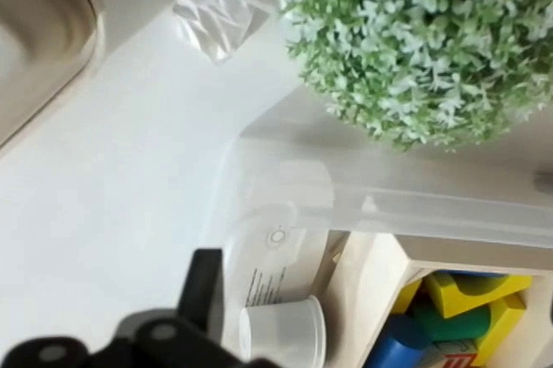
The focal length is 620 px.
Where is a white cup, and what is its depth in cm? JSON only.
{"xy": [283, 328], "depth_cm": 37.7}
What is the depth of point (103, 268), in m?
0.368
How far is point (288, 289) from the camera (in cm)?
40.3
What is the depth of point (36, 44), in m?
0.220
